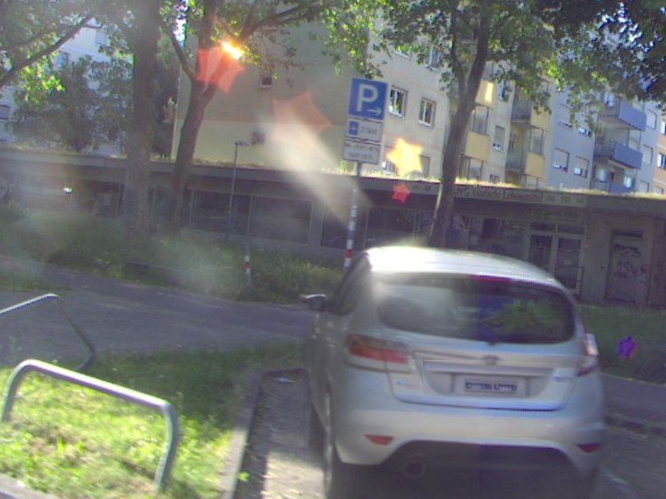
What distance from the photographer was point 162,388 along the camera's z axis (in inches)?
288

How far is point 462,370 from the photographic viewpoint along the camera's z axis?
472 cm

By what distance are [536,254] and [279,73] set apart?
57.4 feet

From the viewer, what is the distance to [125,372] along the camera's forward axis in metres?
7.93

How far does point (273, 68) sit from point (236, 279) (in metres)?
22.5

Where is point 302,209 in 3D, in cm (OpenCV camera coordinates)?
(-144, -200, 4748)

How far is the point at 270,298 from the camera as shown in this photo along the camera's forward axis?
15567 millimetres

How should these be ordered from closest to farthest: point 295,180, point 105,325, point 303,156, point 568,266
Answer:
point 105,325 → point 568,266 → point 295,180 → point 303,156

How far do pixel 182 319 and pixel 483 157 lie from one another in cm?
3586

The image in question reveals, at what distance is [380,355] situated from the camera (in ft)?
15.9

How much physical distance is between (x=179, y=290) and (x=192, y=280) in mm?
333

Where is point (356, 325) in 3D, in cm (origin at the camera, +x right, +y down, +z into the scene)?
(14, 41, 505)

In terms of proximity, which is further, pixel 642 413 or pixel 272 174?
pixel 272 174

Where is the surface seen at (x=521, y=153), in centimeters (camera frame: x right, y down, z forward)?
(1085, -542, 5013)

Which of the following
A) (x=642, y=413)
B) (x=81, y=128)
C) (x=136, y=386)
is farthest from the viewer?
(x=81, y=128)

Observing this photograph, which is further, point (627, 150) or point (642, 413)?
point (627, 150)

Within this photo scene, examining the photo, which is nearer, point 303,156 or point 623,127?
point 303,156

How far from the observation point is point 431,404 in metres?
4.72

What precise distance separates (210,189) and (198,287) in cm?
2864

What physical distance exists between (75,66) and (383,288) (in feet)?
241

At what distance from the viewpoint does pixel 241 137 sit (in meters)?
45.5

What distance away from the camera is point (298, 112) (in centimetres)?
4315

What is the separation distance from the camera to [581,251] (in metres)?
31.0
